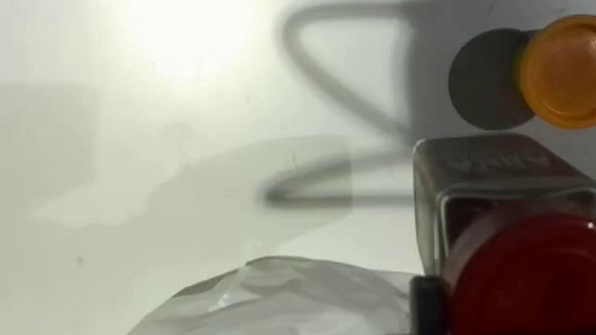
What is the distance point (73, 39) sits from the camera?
1.205 ft

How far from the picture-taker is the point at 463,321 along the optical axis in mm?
145

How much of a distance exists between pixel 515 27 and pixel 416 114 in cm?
6.7

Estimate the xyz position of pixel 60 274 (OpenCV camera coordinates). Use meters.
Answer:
(-0.128, 0.060, 0.402)

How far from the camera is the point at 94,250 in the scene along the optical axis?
39.8 cm

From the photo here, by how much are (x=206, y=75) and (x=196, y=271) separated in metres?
0.109

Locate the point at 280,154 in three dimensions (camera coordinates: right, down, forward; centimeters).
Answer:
(-0.9, -0.7, 37.7)

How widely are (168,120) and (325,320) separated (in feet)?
0.433

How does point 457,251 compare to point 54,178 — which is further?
point 54,178

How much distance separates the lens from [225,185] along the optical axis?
383mm

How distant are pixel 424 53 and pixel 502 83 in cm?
4.4

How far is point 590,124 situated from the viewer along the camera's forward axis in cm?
30.7

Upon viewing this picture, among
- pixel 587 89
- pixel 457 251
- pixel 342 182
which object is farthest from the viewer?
pixel 342 182

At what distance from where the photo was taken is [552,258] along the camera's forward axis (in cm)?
14.1

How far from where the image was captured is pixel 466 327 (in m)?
0.145

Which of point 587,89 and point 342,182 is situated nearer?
point 587,89

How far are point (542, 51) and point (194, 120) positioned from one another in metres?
0.179

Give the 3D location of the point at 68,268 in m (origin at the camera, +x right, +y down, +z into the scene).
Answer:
(-0.123, 0.056, 0.401)

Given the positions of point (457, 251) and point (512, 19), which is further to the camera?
point (512, 19)

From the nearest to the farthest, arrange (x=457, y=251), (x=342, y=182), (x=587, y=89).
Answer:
(x=457, y=251) → (x=587, y=89) → (x=342, y=182)

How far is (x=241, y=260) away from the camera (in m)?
0.394

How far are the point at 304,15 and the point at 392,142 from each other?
0.079 meters

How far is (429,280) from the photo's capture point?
15.7 cm
